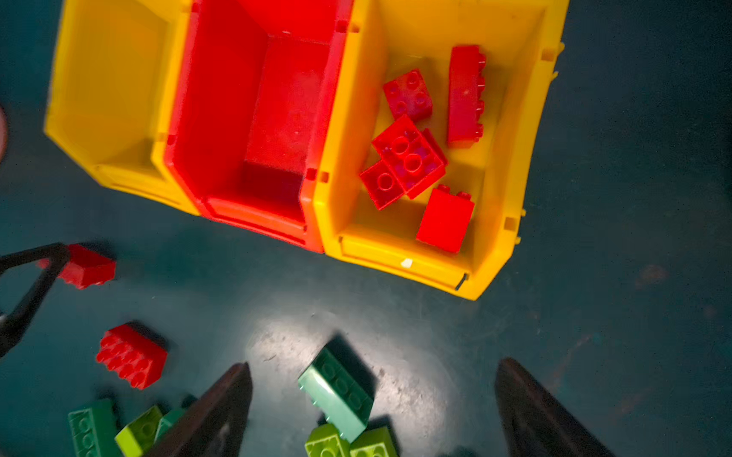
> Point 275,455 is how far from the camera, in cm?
The camera is 28.1 cm from point 275,455.
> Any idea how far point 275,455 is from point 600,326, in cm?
roughly 30.6 cm
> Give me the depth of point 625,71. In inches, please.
That's 8.4 in.
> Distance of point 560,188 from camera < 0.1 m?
No
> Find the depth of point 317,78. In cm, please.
I'd say 25.6 cm.
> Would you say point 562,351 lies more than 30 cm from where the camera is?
No
